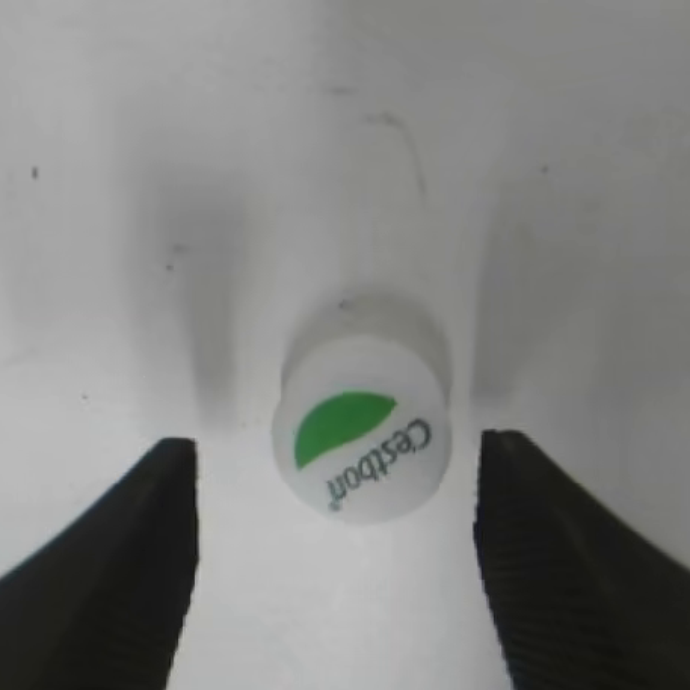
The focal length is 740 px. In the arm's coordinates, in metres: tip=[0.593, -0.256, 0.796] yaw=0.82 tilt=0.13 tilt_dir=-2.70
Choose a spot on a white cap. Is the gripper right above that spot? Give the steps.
White cap: pixel (361, 429)
Going straight down, the gripper lands at: (340, 483)
Gap right in the image ≈ 0.003 m
Gap up in the image ≈ 0.011 m
Image right, in the arm's axes = (cos(yaw), sin(yaw)) = (cos(0.82), sin(0.82)) = (0.682, 0.731)
Image up, in the arm's axes = (-sin(yaw), cos(yaw)) = (-0.731, 0.682)
Move = gap right × image right + gap up × image up = 0.003 × (0.682, 0.731) + 0.011 × (-0.731, 0.682) = (-0.006, 0.010) m
Goal = tip + move = (0.593, -0.256) + (-0.006, 0.010) = (0.587, -0.246) m
Distance to move = √((-0.006)² + 0.010²) = 0.012 m
Lined up (within 0.02 m)? 0.012 < 0.02, so yes
